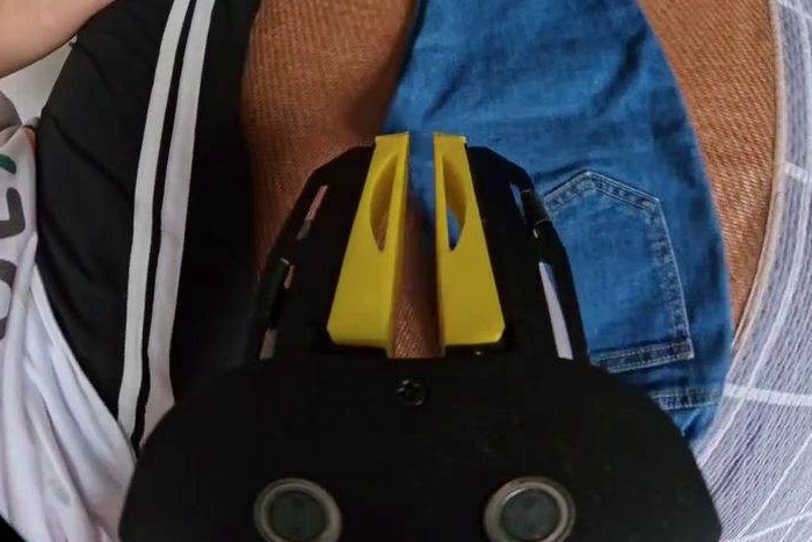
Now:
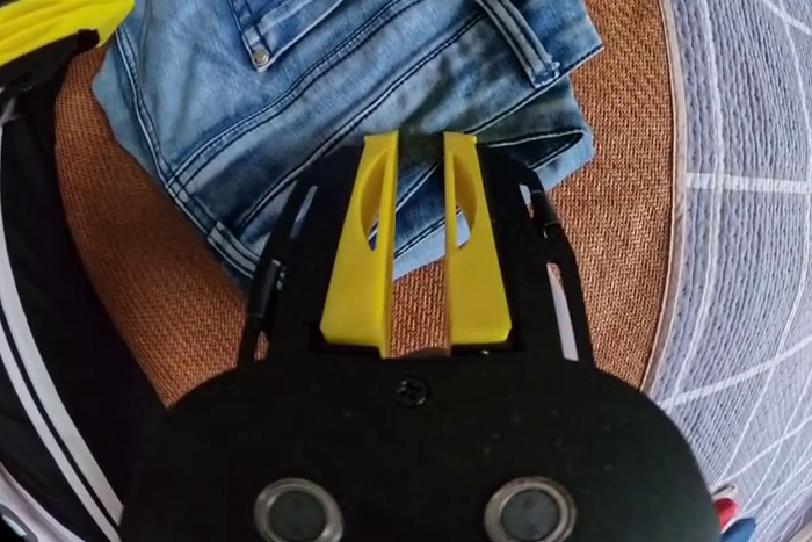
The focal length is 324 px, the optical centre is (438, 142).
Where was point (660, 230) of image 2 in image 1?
[763, 199]
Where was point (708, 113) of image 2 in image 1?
[804, 121]
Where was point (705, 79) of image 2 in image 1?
[804, 96]
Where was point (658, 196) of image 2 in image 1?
[763, 169]
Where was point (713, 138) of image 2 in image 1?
[807, 142]
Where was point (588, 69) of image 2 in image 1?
[720, 59]
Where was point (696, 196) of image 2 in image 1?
[791, 184]
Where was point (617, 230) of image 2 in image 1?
[731, 186]
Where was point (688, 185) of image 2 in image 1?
[786, 172]
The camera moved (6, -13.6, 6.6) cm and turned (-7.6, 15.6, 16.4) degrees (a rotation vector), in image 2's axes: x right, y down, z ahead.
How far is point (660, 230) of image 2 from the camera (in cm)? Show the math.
Match in image 1: (763, 199)
Lens distortion: too large to triangulate
Estimated depth ≈ 23.2 cm
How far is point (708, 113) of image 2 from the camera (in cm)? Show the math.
Match in image 1: (804, 121)
Lens distortion: too large to triangulate
Estimated depth ≈ 24.0 cm
